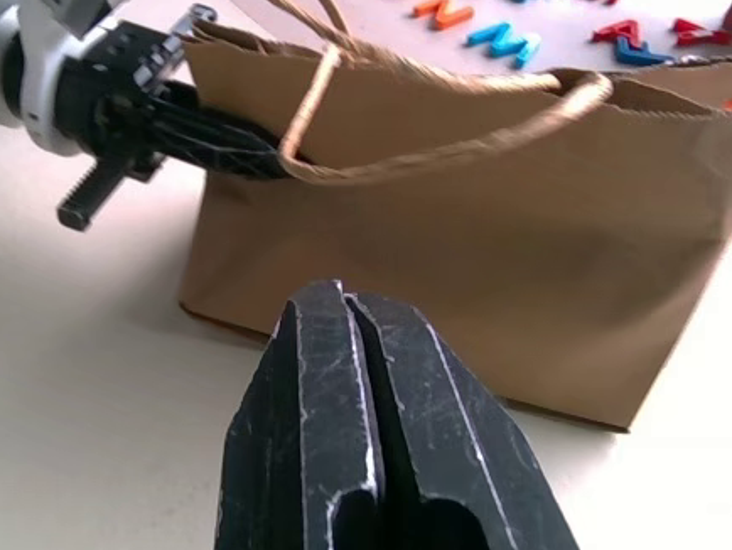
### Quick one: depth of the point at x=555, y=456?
That's 261 millimetres.

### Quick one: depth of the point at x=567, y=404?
That's 279 millimetres.

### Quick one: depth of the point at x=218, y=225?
That's 279 millimetres.

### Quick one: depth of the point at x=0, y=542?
That's 222 millimetres.

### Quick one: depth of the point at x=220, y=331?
That's 286 millimetres.

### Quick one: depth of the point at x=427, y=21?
That's 532 millimetres.

